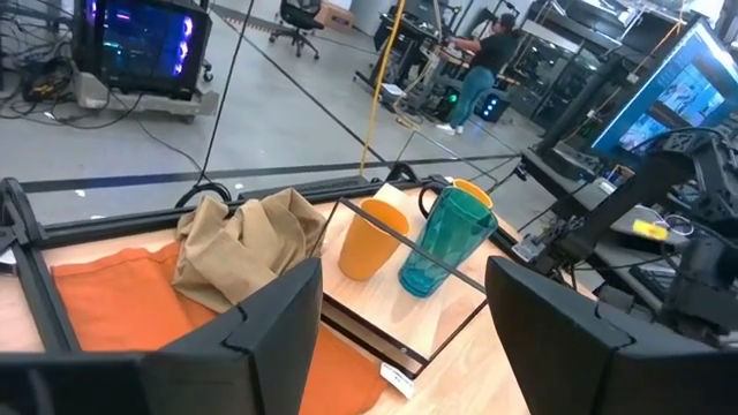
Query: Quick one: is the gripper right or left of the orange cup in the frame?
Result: right
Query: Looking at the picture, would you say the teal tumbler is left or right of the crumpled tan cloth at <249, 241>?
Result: right
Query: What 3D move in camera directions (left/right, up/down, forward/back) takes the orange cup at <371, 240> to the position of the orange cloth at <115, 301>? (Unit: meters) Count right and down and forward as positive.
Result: -0.275, +0.058, -0.099
